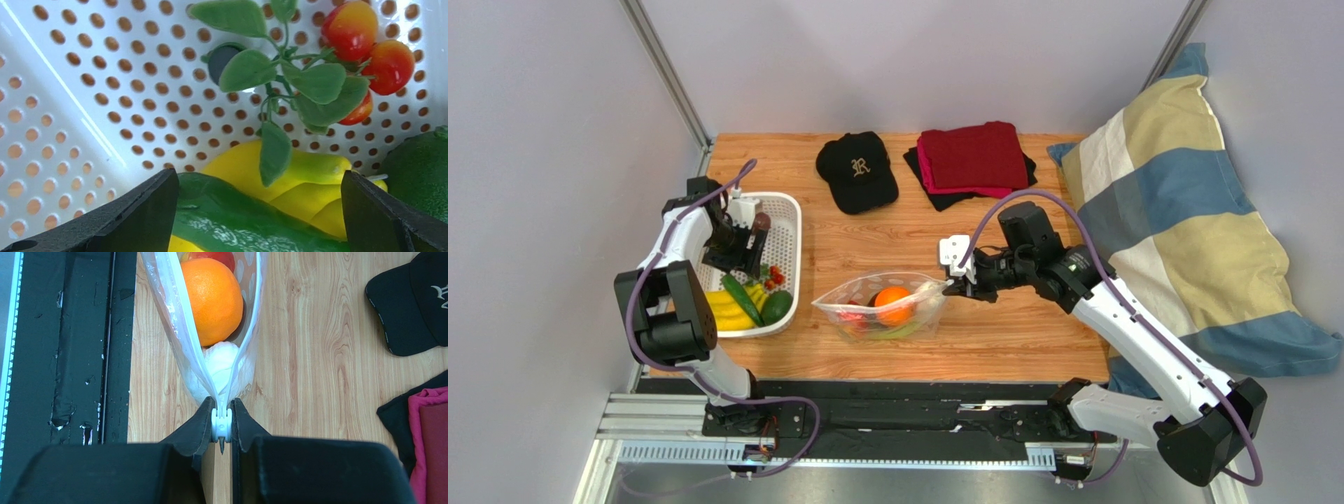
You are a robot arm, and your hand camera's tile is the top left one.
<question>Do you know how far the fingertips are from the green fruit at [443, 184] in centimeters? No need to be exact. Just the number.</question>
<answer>9</answer>
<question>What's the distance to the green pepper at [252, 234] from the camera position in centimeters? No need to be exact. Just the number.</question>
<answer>15</answer>
